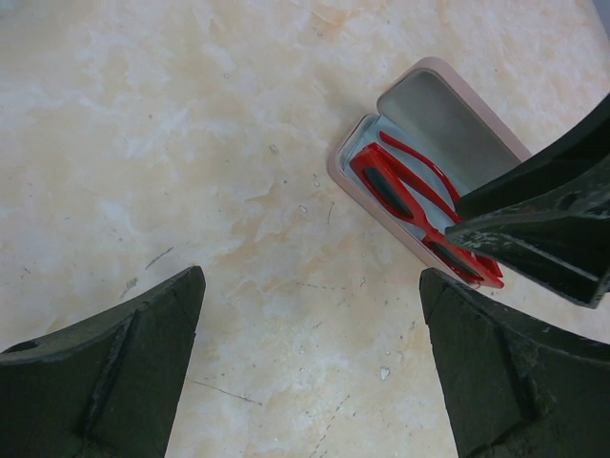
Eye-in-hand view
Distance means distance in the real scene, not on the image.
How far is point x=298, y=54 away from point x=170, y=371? 261 millimeters.
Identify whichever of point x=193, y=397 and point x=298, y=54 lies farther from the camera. Point x=298, y=54.
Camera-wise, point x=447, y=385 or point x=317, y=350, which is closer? Point x=447, y=385.
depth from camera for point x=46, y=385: 63 millimeters.
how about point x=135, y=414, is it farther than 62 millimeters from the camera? Yes.
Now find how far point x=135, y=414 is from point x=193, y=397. 122 millimeters.
